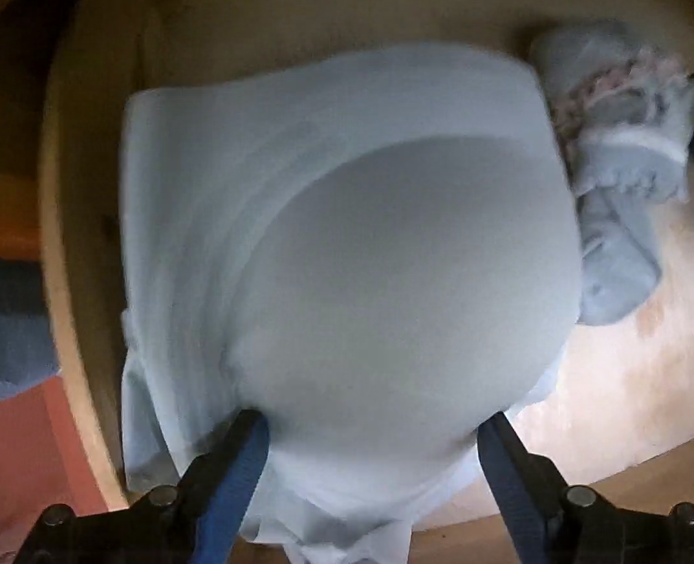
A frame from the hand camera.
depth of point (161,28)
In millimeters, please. 136mm or so.
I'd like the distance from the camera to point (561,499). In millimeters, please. 61mm.
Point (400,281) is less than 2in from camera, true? No.
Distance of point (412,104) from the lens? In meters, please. 0.091m.
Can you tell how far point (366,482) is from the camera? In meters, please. About 0.100m from the camera.
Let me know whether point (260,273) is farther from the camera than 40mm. Yes.
